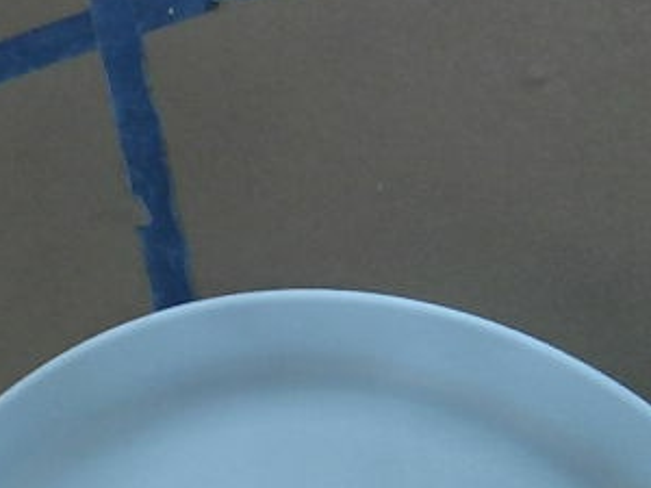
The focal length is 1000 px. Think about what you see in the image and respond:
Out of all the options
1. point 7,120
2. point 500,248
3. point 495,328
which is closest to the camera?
point 495,328

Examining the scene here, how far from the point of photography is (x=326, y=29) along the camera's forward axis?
219 millimetres

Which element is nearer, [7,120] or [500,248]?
[500,248]

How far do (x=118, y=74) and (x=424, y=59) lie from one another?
67 millimetres

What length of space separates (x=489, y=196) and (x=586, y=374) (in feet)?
0.15

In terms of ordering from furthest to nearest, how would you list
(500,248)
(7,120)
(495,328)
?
(7,120) > (500,248) > (495,328)

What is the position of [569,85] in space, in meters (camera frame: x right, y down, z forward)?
(0.047, -0.030, 0.208)

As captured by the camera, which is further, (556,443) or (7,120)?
(7,120)

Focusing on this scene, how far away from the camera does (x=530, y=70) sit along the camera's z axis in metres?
0.21

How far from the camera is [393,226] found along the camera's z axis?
0.677ft

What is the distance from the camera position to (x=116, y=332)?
0.19m

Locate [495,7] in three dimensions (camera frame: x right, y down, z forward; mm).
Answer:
(34, -47, 214)

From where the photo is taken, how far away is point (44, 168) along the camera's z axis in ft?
0.73

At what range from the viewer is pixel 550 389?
180mm

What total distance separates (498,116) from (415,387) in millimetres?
57

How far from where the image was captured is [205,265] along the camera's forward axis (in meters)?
0.21

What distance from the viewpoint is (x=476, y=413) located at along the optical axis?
0.19 meters

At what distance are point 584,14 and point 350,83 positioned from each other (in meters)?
0.05

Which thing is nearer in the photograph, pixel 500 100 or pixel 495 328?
pixel 495 328

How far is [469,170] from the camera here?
20.7 centimetres

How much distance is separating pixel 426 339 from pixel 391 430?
0.02 m

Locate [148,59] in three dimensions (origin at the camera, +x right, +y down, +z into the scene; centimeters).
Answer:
(-3.9, -4.1, 22.4)
